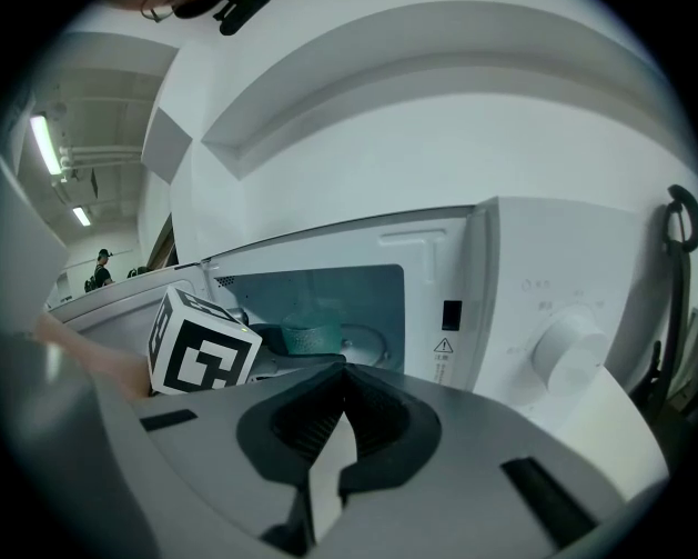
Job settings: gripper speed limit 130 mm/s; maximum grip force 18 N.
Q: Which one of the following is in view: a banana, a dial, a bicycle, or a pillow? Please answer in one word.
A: Dial
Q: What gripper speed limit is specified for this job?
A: 130 mm/s
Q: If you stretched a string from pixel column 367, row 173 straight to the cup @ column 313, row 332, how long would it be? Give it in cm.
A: 36.5
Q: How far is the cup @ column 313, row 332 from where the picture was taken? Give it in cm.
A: 19.7
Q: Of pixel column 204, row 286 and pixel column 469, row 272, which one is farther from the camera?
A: pixel column 204, row 286
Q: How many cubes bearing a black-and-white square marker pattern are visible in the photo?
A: There is one such cube.
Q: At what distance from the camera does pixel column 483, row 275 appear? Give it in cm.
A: 6.8
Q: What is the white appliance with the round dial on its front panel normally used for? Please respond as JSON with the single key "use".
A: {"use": "heating food and drinks"}
